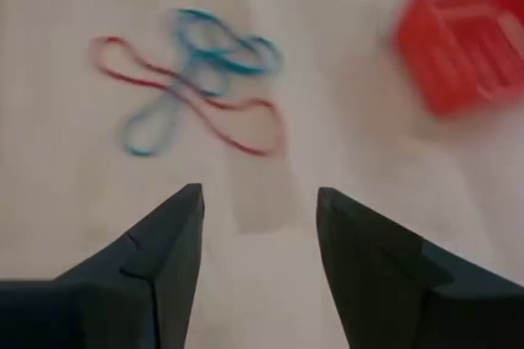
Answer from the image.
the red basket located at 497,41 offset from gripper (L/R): Right: 25 cm
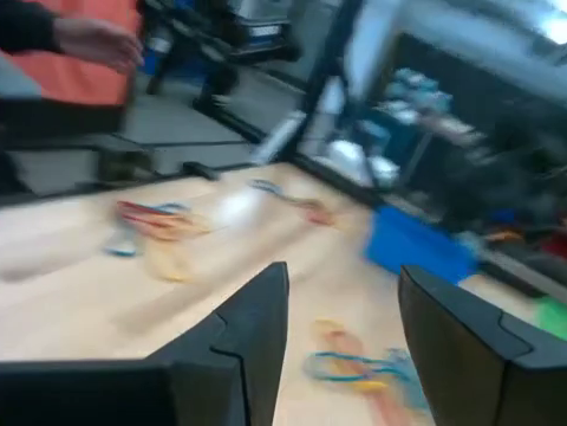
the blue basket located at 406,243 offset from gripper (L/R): Right: 12 cm
